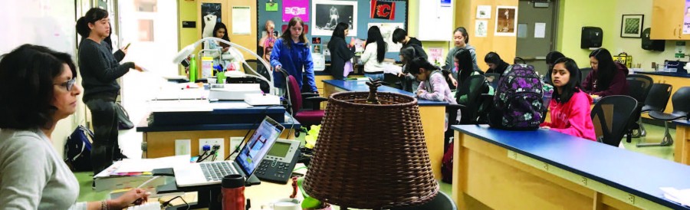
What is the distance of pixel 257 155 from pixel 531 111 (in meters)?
1.87

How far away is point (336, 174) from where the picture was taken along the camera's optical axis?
1.25m

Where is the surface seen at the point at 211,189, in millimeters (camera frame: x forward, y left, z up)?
(2070, 474, -300)

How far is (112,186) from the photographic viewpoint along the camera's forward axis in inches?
88.5

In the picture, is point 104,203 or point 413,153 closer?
point 413,153

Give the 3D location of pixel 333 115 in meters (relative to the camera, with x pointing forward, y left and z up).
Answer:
(1.29, 0.02, -0.02)

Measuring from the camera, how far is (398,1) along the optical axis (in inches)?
339

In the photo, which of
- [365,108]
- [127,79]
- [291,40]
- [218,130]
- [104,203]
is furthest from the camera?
[127,79]

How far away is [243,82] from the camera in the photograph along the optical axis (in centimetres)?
457

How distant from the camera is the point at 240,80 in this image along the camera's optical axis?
4574 millimetres

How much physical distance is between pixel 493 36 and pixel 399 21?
146cm

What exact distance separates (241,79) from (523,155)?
242 cm

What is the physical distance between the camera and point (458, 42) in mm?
7164

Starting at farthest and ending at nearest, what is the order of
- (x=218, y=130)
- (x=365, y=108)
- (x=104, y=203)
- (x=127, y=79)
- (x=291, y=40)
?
(x=127, y=79), (x=291, y=40), (x=218, y=130), (x=104, y=203), (x=365, y=108)

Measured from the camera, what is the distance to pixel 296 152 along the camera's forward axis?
8.73 ft

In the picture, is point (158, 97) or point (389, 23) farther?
point (389, 23)

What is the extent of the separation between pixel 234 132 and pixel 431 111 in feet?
6.84

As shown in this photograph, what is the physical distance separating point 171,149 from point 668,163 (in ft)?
8.09

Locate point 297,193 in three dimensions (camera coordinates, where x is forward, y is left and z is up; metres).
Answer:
(2.36, 0.19, -0.36)

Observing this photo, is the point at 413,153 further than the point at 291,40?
No

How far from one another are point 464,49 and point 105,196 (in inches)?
171

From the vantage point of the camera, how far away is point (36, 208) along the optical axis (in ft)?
5.18

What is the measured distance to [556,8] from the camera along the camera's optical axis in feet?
31.2
